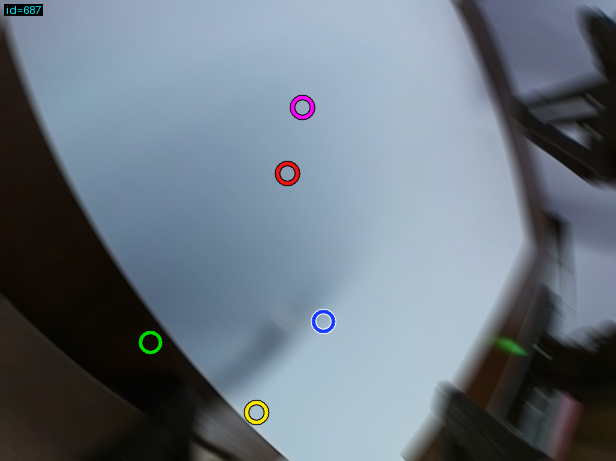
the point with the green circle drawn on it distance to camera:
8.9 centimetres.
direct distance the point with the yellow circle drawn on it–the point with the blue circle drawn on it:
4.5 centimetres.
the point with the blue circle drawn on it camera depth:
12.9 centimetres.
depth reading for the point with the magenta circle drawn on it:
12.1 centimetres.
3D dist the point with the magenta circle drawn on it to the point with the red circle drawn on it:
2.9 centimetres.
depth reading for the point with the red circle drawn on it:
11.8 centimetres.
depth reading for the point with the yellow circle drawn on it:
11.0 centimetres.
